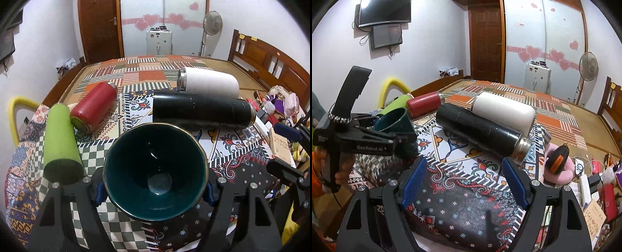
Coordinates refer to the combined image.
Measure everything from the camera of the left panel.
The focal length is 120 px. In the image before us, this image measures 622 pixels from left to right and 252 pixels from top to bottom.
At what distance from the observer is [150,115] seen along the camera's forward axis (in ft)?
0.806

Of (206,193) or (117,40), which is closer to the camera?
(206,193)

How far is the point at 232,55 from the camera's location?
3.933ft

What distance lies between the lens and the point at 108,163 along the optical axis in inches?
3.21

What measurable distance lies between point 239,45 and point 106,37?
2.404 metres

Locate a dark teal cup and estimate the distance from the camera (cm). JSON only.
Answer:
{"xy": [155, 170], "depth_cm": 12.4}

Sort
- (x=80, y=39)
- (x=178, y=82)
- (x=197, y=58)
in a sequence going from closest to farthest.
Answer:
1. (x=178, y=82)
2. (x=197, y=58)
3. (x=80, y=39)

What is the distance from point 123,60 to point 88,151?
3.771 feet

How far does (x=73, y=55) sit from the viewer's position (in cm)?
165.8

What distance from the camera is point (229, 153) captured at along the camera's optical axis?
0.177 meters

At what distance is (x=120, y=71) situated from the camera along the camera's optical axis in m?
0.852

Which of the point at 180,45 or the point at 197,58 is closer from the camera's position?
the point at 197,58

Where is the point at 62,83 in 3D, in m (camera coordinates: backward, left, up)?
(-0.654, 0.698, 0.311)

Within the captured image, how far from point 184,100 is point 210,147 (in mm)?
91

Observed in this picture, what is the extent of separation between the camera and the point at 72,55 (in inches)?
63.35

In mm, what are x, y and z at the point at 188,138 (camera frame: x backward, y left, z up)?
(-88, -25, -10)

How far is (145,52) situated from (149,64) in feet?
3.747

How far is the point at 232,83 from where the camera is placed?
20.4 centimetres
